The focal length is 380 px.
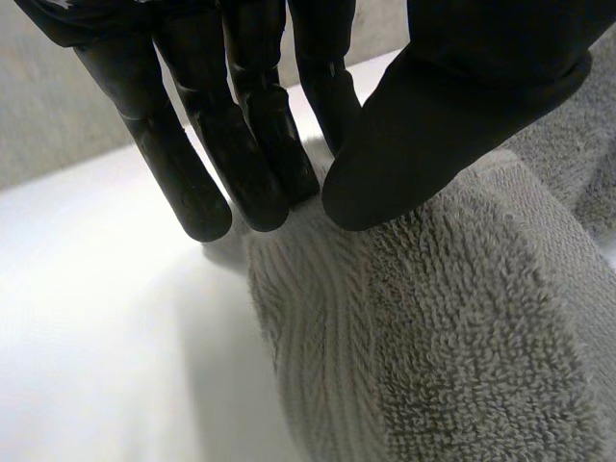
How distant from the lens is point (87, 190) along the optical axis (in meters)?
0.512

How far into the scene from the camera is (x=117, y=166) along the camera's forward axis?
1.811ft

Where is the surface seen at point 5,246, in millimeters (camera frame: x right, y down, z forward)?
(-338, 14, 416)

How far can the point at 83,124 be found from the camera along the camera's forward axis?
22.61 inches

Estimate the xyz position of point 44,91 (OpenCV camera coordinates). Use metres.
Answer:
(-0.379, -0.205, 0.538)

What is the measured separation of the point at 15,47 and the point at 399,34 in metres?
0.608

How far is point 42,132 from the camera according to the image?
1.835 ft

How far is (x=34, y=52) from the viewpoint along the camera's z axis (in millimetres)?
512

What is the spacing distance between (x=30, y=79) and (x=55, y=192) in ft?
0.537

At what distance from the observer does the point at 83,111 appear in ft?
1.858

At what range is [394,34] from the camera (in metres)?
0.695

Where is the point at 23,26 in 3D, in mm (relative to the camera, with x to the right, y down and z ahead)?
(-377, -275, 497)

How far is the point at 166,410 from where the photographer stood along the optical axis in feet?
0.840

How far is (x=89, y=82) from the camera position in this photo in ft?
1.810

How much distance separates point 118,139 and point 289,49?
1.041ft
